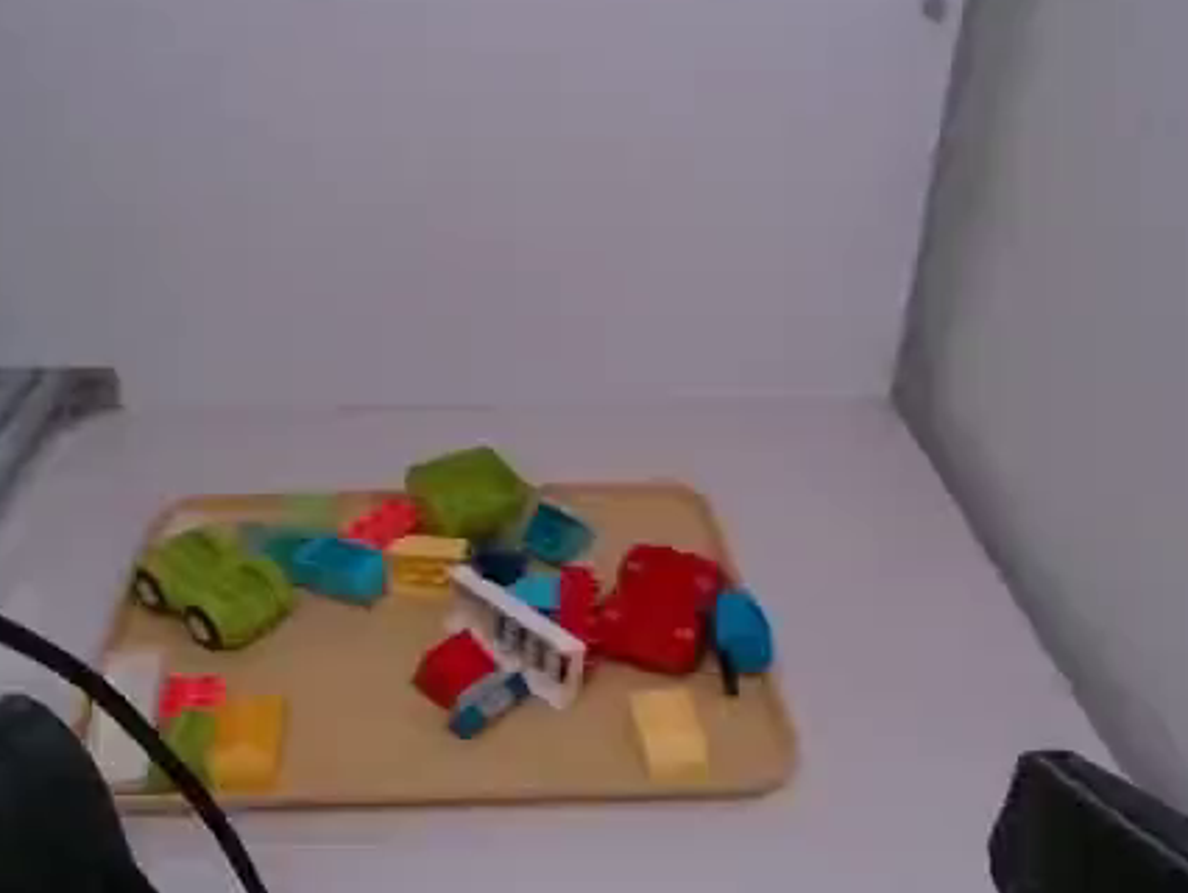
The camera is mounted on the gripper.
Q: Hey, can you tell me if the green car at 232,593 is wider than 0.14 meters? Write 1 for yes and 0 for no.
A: 0
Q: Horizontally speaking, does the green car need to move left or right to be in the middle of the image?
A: right
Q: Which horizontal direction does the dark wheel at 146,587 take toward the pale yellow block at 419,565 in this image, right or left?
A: right
